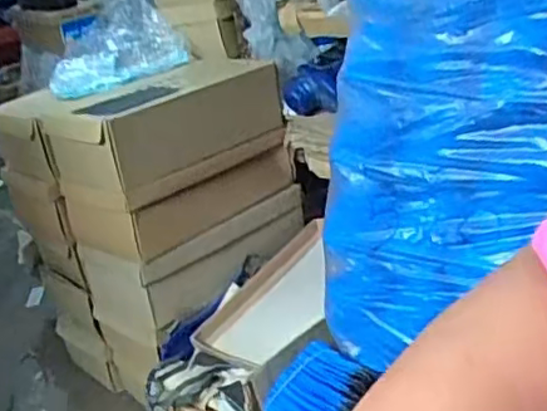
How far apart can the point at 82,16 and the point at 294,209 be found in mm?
1098

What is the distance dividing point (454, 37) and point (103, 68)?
70.3cm

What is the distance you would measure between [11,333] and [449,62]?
1.117 m

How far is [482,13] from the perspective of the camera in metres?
0.652

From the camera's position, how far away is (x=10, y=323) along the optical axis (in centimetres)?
151.4

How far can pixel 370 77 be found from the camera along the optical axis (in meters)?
0.772

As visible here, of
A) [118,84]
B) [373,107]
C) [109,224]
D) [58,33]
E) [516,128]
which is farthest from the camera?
[58,33]

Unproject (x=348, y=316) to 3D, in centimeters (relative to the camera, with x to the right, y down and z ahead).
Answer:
(8.6, 12.7, 85.9)

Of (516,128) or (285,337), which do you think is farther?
(285,337)

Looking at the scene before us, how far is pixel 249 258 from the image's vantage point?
1.132 meters

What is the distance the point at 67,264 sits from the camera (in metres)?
1.175

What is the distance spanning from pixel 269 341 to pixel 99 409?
1.064 feet

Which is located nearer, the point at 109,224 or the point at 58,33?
the point at 109,224

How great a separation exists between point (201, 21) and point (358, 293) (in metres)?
0.592

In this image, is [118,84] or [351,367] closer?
[351,367]

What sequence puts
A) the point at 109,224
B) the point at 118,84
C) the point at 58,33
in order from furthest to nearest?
the point at 58,33 → the point at 118,84 → the point at 109,224

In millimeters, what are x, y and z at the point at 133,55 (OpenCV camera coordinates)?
(-240, -256, 1262)

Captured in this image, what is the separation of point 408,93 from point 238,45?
0.536 metres

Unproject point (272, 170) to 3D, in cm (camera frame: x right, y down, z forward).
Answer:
(-0.1, -5.5, 115.6)

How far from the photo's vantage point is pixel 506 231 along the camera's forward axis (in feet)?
2.283

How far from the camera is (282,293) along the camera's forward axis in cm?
114.6

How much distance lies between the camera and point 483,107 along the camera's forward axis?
674mm

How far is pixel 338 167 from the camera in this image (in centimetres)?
83.1
